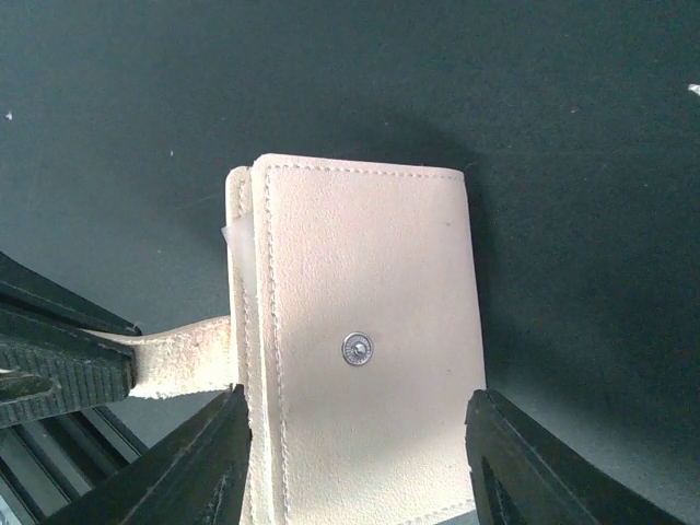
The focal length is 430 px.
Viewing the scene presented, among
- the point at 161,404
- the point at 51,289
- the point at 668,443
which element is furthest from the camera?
the point at 161,404

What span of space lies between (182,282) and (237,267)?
107 millimetres

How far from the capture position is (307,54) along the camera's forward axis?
18.0 centimetres

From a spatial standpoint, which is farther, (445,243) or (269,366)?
(445,243)

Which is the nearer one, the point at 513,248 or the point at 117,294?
the point at 513,248

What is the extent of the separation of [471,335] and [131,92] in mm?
214

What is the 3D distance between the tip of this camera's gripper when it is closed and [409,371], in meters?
0.028

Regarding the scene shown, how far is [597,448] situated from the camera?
5.04 inches

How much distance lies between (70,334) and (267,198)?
0.181 ft

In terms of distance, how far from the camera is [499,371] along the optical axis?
142mm

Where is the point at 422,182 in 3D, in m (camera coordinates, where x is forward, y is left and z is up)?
(0.128, -0.023, 0.024)

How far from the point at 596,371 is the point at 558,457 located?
0.269 ft

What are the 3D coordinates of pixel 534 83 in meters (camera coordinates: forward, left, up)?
(0.140, -0.062, 0.060)

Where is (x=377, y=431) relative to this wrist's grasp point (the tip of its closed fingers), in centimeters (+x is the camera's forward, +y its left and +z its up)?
(1.6, -0.6, -1.1)

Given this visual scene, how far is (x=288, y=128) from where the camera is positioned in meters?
0.182

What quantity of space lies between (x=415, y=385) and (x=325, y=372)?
1.10 inches

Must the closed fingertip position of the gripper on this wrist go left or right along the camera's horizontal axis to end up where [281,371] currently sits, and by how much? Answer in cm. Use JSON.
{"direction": "left", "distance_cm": 1.8}

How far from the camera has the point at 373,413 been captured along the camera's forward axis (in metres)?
0.112

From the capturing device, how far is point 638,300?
0.411 feet

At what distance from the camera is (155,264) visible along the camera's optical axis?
21.4cm

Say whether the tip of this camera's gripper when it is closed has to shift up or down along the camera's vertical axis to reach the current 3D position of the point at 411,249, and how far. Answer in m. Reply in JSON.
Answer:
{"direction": "up", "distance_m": 0.037}

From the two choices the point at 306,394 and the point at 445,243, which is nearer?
the point at 306,394

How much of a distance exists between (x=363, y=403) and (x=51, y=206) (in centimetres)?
24.2

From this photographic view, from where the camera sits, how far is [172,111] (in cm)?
21.4

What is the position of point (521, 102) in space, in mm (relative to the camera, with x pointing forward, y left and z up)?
(142, -59, 54)

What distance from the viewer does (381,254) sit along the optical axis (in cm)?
11.9

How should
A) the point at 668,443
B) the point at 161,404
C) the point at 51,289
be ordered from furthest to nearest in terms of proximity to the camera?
the point at 161,404, the point at 668,443, the point at 51,289
